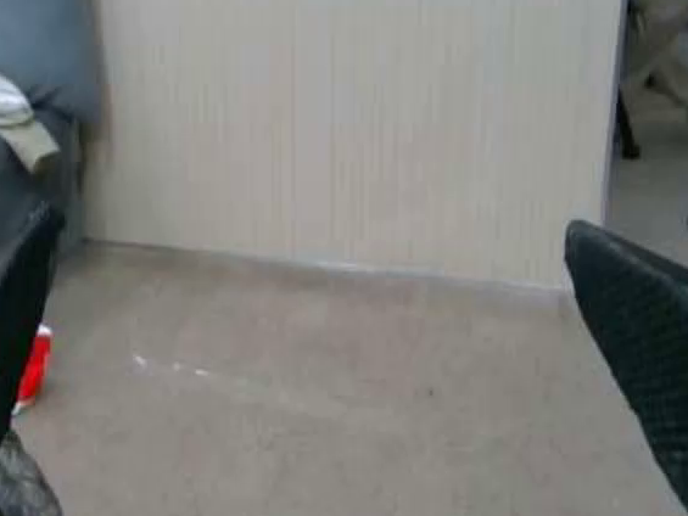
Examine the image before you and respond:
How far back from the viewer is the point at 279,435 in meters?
0.908

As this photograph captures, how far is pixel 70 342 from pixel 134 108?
19.74 inches

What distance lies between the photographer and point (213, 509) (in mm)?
770

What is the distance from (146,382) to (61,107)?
613 millimetres

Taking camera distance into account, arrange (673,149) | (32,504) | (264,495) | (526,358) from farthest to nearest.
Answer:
(673,149), (526,358), (264,495), (32,504)

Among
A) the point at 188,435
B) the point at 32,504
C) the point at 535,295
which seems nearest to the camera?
the point at 32,504

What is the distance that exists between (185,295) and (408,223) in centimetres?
51.4

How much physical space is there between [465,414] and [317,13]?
70.7cm

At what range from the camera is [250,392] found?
99.8 cm

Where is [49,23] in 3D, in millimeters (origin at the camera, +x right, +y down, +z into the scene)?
(-663, -397, 1259)

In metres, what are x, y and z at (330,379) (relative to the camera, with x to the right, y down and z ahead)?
(-0.027, 0.158, 1.037)

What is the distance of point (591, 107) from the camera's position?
1253 millimetres

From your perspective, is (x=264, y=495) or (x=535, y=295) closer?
(x=264, y=495)

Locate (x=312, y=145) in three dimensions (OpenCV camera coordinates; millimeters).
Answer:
(-77, -193, 1360)

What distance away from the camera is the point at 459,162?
131.9 centimetres

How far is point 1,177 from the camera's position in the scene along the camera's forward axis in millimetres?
1136

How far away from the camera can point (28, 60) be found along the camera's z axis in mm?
1257

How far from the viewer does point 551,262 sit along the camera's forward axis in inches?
52.75

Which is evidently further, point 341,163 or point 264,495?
point 341,163

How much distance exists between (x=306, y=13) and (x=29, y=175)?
65.5cm

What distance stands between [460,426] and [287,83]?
697 mm

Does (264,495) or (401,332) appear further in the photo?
(401,332)

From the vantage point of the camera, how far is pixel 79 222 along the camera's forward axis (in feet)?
4.833
